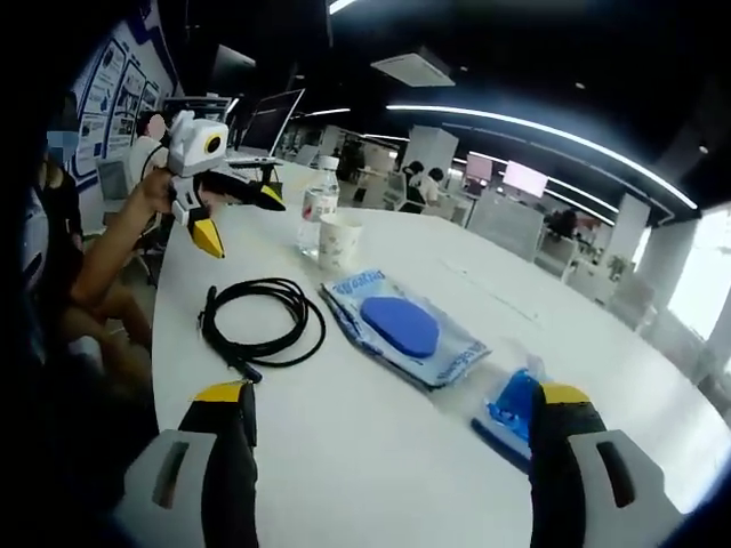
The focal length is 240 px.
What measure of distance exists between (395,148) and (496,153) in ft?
6.77

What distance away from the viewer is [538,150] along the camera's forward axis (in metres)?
3.39

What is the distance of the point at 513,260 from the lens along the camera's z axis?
0.84 metres

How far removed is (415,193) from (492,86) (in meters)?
2.17

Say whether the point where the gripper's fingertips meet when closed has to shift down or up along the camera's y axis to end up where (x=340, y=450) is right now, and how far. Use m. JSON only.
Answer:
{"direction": "down", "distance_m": 0.073}

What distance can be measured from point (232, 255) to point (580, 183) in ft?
16.92

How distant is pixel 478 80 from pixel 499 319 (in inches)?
151.64

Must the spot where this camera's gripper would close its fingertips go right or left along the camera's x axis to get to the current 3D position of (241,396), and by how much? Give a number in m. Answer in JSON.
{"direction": "left", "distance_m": 0.072}

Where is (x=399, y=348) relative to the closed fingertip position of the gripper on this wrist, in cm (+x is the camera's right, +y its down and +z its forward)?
(0.2, 2.2, 13.3)

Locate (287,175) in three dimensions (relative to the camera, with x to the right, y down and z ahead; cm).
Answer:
(-95.3, -99.4, 203.4)

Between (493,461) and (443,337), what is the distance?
16.2 centimetres

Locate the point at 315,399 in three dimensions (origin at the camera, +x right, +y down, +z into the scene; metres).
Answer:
(-0.061, 0.103, 0.183)

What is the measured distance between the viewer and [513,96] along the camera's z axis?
8.135 feet

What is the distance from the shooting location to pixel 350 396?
0.641 feet

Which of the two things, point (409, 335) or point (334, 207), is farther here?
point (334, 207)

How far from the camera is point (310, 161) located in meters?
2.70

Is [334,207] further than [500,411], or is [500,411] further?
[334,207]

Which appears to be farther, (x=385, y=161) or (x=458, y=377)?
(x=385, y=161)

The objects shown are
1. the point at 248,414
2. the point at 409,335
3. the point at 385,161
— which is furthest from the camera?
the point at 385,161

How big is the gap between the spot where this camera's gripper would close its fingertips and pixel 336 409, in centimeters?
9.2

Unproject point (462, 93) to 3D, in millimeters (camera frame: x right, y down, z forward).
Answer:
(1248, -3089, 3014)

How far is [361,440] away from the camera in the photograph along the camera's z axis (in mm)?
159

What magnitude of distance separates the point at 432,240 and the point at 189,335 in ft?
2.27

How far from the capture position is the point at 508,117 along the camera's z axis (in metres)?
3.03

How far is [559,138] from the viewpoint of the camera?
285.7cm

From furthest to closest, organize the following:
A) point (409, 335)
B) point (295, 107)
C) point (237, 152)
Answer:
point (237, 152) > point (295, 107) > point (409, 335)

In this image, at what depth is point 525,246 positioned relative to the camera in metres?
1.44
